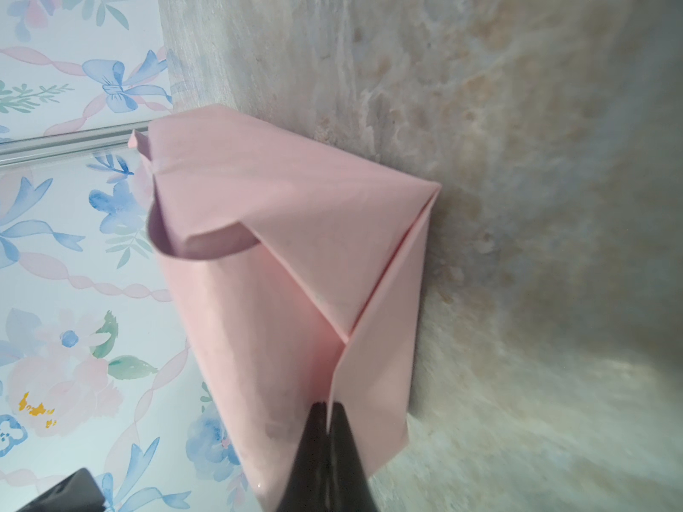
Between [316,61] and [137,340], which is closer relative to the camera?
[316,61]

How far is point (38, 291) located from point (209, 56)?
594mm

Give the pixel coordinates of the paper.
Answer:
[293,212]

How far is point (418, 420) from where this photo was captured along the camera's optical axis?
160 millimetres

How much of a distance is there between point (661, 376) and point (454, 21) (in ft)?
0.302

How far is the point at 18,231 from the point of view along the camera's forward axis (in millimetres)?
536

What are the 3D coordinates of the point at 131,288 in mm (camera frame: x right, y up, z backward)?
(-458, -66, -602)

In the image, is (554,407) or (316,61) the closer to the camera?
(554,407)

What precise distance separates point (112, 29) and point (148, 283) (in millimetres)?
438

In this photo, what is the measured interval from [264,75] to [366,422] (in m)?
0.192

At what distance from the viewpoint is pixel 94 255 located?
58.4 centimetres

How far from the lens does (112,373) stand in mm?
560

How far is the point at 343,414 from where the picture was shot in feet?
0.269

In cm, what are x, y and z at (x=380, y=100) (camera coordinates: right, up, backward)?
(1.4, 5.4, -10.7)

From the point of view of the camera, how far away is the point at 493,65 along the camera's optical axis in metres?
0.073

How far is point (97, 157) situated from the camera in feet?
2.012

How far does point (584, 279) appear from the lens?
0.072 metres

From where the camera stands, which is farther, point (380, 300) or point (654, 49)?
point (380, 300)
